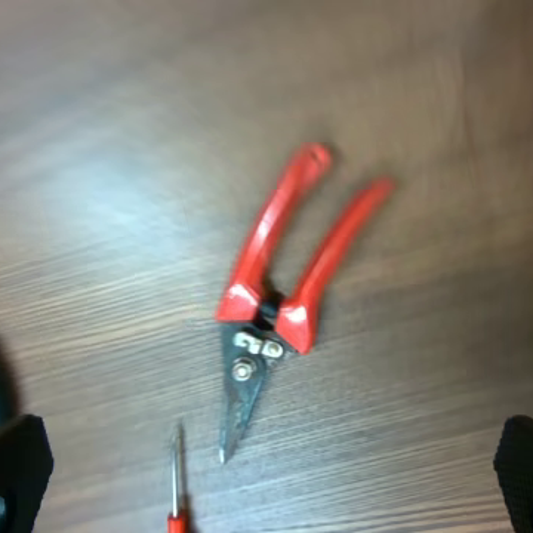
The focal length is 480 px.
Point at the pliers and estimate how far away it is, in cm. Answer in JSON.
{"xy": [268, 319], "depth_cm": 24.1}
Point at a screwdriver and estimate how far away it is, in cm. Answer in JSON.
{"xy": [176, 475], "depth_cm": 27.4}
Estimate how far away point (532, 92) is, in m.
0.215
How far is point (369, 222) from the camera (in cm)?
23.6
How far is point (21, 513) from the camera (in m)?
0.086
